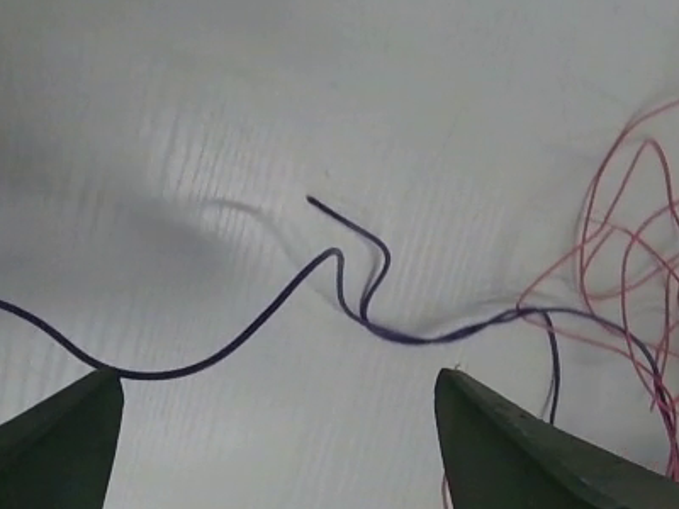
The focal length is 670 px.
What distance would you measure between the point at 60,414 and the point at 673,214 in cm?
26.5

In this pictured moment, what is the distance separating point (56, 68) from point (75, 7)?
0.02 meters

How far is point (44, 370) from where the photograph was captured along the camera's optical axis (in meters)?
0.18

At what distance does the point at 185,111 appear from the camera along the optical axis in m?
0.19

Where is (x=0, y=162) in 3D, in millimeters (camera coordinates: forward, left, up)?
(165, 87, 24)

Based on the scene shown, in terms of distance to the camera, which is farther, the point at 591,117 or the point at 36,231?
the point at 591,117

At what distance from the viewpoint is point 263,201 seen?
20.2cm

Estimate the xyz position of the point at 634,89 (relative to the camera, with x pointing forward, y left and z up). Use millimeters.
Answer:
(266, -109, 61)

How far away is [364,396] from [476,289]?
57 mm

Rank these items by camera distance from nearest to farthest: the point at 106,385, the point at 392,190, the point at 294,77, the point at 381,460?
the point at 106,385 → the point at 294,77 → the point at 392,190 → the point at 381,460

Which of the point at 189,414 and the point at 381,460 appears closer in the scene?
the point at 189,414

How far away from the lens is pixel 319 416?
22.8 centimetres

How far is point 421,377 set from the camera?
246mm

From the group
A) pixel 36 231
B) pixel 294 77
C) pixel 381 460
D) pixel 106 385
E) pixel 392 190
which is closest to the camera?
pixel 106 385

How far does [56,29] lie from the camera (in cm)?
16.6

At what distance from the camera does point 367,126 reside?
0.21m

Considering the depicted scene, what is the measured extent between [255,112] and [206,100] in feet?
0.05

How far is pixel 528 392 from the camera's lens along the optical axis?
274 mm

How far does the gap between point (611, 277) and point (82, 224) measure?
21.0 cm

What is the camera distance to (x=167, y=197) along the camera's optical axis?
0.615 feet

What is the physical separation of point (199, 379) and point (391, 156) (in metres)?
0.09

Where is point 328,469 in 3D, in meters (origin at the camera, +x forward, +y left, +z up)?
(0.234, 0.005, -0.077)
